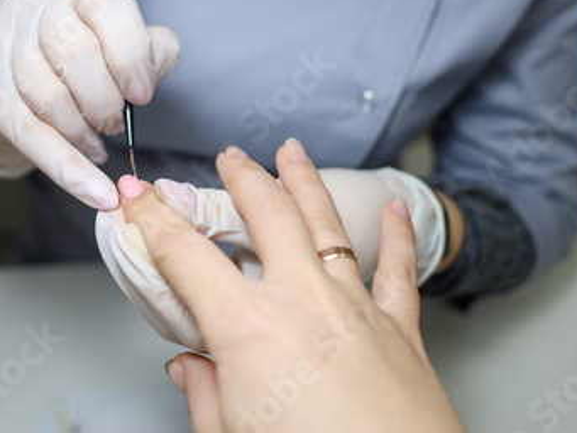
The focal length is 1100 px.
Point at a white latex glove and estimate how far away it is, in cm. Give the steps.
Location: (232, 229)
Edges: (110, 269), (439, 202)
Size in the image = √((439 - 110)² + (269 - 202)²) = 336 px
Physical size ≈ 16.3 cm
Distance from the camera = focal length · physical size / size in the image = 1100 · 16.3 / 336 = 53.4 cm
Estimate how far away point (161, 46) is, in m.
0.56
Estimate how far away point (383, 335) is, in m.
0.49
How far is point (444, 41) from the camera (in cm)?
65.3
